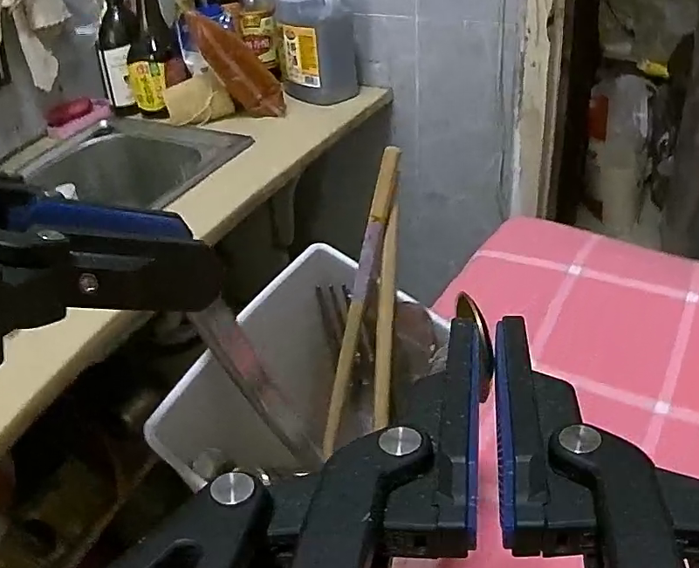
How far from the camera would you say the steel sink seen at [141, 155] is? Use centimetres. Around 80.4 centimetres.
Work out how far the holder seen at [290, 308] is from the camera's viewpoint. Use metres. Maybe 0.228 metres.
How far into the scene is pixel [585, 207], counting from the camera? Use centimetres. Roughly 172.7 centimetres from the viewpoint.
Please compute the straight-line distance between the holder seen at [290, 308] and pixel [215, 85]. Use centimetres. Looks like 63.6 centimetres.
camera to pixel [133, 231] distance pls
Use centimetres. 15.5 centimetres from the camera.
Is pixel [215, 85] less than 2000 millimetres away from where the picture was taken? Yes.
